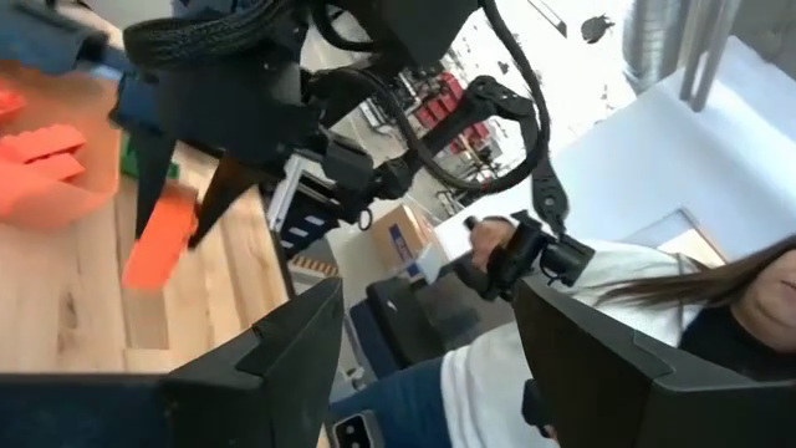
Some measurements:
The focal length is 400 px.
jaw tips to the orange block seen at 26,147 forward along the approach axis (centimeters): 23.2
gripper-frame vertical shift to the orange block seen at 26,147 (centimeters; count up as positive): 0.5
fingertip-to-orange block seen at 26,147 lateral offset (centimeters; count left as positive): 31.7
